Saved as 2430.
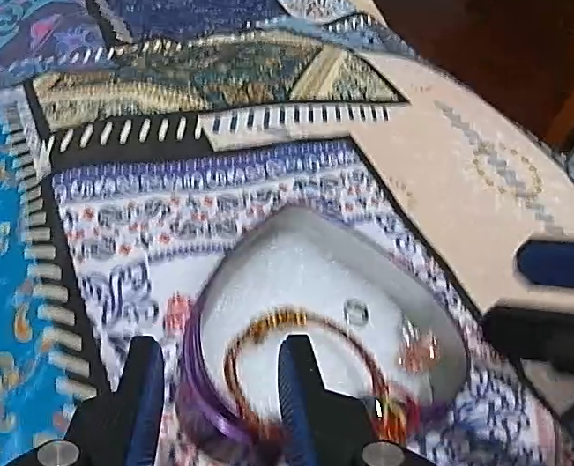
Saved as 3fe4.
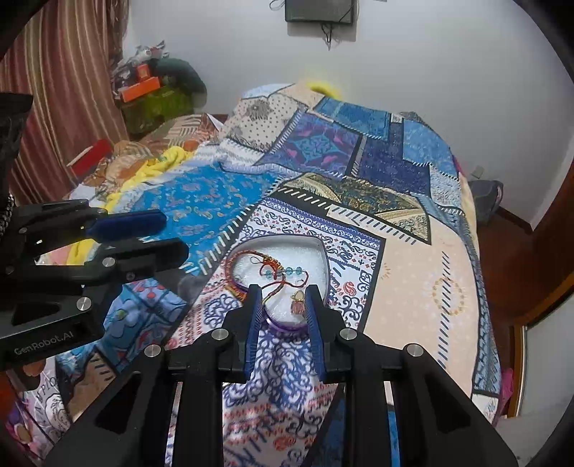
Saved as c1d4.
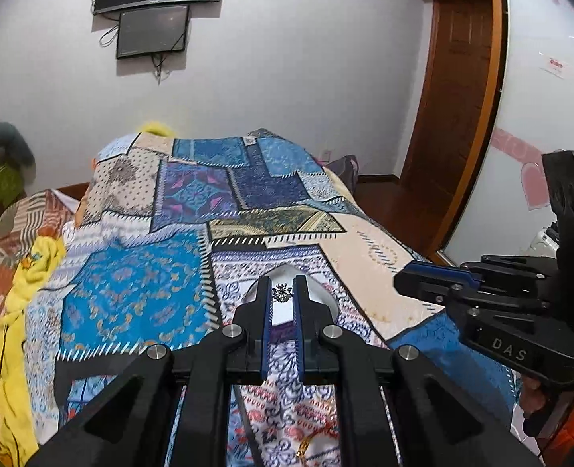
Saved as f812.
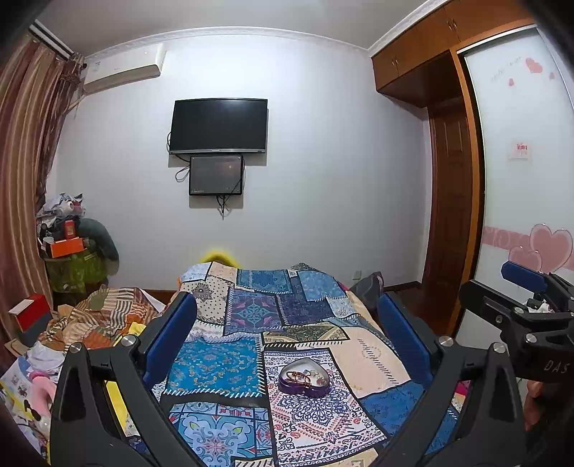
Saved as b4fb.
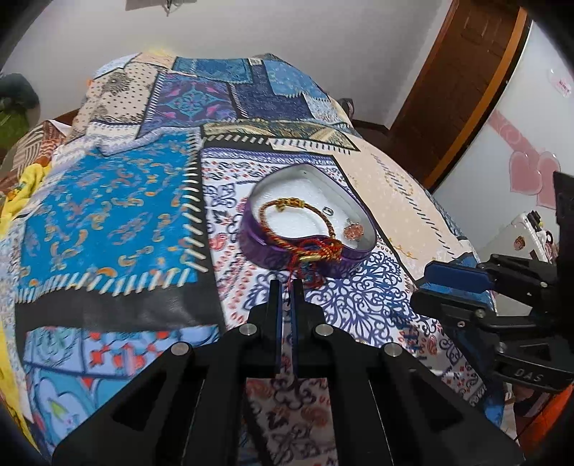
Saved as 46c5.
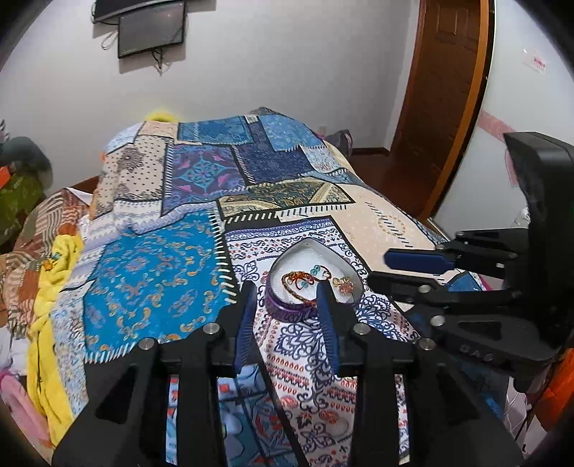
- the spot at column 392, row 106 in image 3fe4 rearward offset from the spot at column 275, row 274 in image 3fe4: 854 millimeters
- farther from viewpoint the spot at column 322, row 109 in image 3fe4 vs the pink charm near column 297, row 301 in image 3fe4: the spot at column 322, row 109 in image 3fe4
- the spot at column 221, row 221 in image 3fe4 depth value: 285 millimeters
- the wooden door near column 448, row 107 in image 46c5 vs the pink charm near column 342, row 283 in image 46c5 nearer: the pink charm
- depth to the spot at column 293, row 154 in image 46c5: 647 millimeters
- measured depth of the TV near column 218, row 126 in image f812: 1413 millimeters
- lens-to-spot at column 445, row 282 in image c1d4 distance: 128 millimeters
